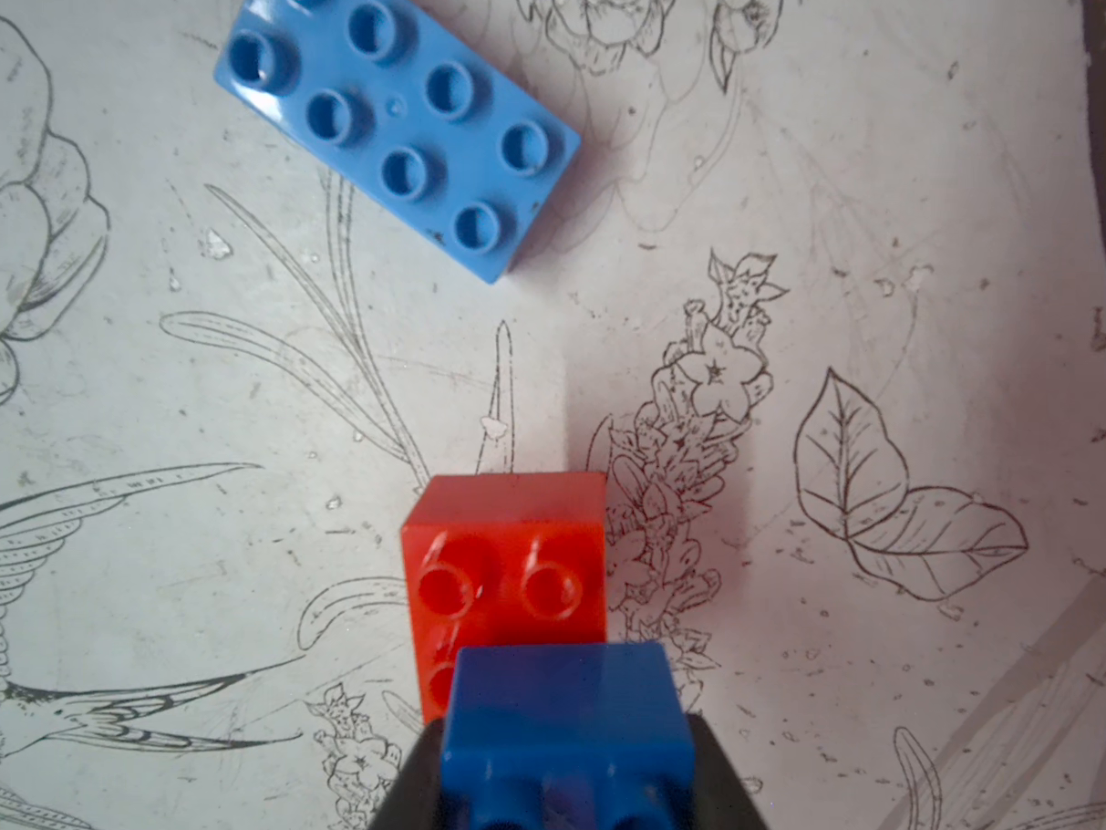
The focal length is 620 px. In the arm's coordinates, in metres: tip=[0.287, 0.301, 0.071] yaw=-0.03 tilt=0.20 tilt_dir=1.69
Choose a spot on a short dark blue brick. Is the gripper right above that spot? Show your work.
Short dark blue brick: pixel (560, 724)
Spot straight below the gripper: (567, 755)
Offset right in the picture ~ 0.000 m
Offset up in the picture ~ 0.015 m
Picture right, in the arm's axes = (cos(yaw), sin(yaw)) = (cos(-0.03), sin(-0.03)) = (1.000, -0.030)
Picture up, in the arm's axes = (-sin(yaw), cos(yaw)) = (0.030, 1.000)
Move = offset right * picture right + offset up * picture up = 0.000 * (1.000, -0.030) + 0.015 * (0.030, 1.000) = (0.000, 0.015) m
Target = tip + move = (0.287, 0.301) + (0.000, 0.015) = (0.287, 0.316) m
Distance to move = sqrt(0.000**2 + 0.015**2) = 0.015 m
Lined up (within 0.02 m)? 0.015 < 0.02, so yes
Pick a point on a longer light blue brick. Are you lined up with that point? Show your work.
Longer light blue brick: pixel (393, 98)
Spot straight below the gripper: (567, 755)
Offset right in the picture ~ -0.035 m
Offset up in the picture ~ 0.095 m
Picture right, in the arm's axes = (cos(yaw), sin(yaw)) = (cos(-0.03), sin(-0.03)) = (1.000, -0.030)
Picture up, in the arm's axes = (-sin(yaw), cos(yaw)) = (0.030, 1.000)
Move = offset right * picture right + offset up * picture up = -0.035 * (1.000, -0.030) + 0.095 * (0.030, 1.000) = (-0.032, 0.096) m
Target = tip + move = (0.287, 0.301) + (-0.032, 0.096) = (0.255, 0.397) m
Distance to move = sqrt((-0.032)**2 + 0.096**2) = 0.101 m
Lined up (within 0.02 m)? 0.101 >= 0.02, so no
